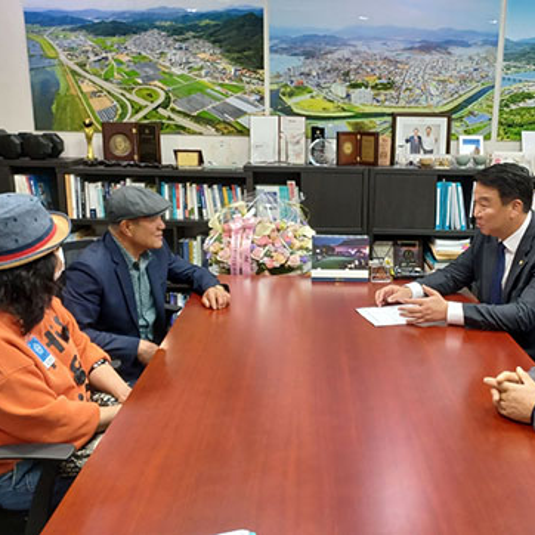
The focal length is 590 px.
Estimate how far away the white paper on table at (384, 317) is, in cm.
224.2
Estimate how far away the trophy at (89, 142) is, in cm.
385.5
